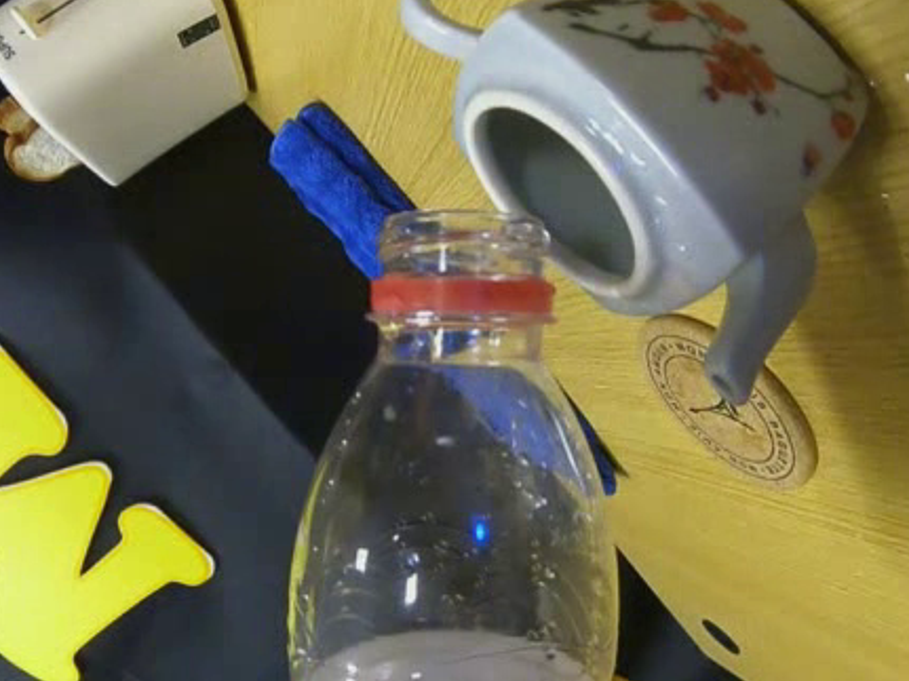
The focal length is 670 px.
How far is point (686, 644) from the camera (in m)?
0.764
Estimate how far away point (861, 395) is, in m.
0.187
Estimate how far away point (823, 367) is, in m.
0.193
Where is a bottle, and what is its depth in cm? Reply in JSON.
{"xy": [454, 606], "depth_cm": 9.9}
